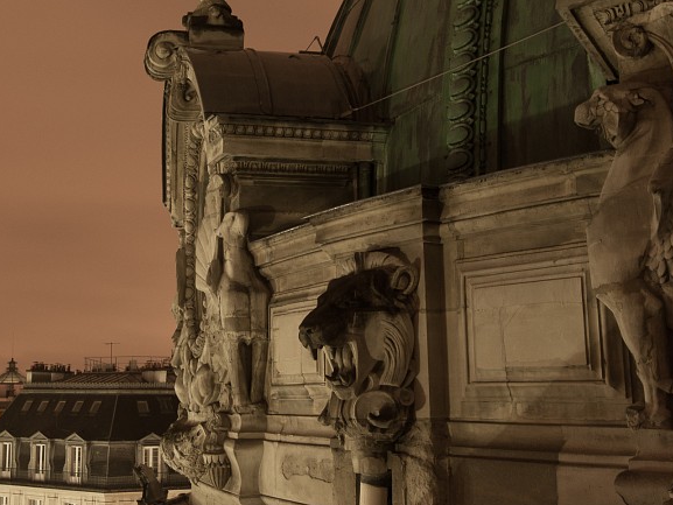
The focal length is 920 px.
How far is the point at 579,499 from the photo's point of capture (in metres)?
6.93

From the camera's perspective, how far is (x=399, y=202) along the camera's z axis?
8.13m

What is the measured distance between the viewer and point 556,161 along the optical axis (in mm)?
7139

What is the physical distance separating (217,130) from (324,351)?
349cm

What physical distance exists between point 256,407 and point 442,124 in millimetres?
3774

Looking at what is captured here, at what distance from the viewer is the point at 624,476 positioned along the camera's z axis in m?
6.43

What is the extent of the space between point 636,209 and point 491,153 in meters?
3.59

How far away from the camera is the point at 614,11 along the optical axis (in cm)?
678

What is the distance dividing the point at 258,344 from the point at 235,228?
133 cm

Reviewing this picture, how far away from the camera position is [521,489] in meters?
7.30

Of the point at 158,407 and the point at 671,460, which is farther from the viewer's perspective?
the point at 158,407

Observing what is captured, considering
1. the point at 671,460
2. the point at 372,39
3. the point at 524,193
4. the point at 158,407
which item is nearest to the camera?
the point at 671,460

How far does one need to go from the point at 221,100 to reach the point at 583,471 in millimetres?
6136

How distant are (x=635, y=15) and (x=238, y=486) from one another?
6.25 metres

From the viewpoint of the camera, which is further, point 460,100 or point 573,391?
point 460,100

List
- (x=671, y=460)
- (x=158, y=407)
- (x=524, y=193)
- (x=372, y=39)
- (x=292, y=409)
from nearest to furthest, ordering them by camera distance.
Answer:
(x=671, y=460) < (x=524, y=193) < (x=292, y=409) < (x=372, y=39) < (x=158, y=407)

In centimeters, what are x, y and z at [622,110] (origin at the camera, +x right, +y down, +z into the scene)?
(197, -98, 643)

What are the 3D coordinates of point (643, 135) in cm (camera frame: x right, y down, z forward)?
(211, -80, 644)

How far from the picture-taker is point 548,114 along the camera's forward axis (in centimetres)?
939

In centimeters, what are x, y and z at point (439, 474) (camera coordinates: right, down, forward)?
(86, 185, 776)

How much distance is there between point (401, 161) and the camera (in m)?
10.9

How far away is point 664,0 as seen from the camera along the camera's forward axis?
660 cm

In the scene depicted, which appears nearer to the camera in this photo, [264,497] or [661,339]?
[661,339]
